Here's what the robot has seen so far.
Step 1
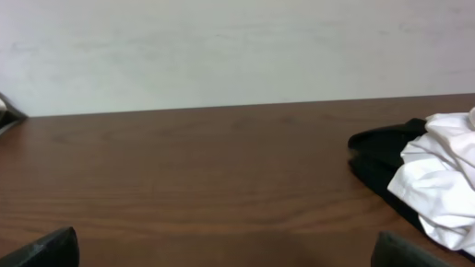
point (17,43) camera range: 22 inches.
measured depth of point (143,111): 24 inches.
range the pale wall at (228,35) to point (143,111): 9 inches.
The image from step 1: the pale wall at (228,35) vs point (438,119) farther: The pale wall at (228,35).
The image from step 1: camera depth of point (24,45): 22 inches.
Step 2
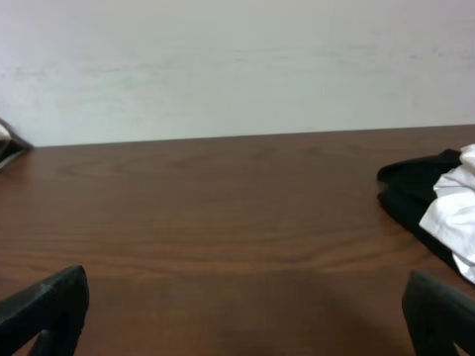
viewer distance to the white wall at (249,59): 22 inches.
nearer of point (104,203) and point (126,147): Point (104,203).
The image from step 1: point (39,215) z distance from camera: 14 inches.
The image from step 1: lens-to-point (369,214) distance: 13 inches.
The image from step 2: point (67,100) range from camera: 24 inches.
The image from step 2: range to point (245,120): 24 inches.
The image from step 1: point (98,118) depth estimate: 24 inches.
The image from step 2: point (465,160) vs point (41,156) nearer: Point (465,160).
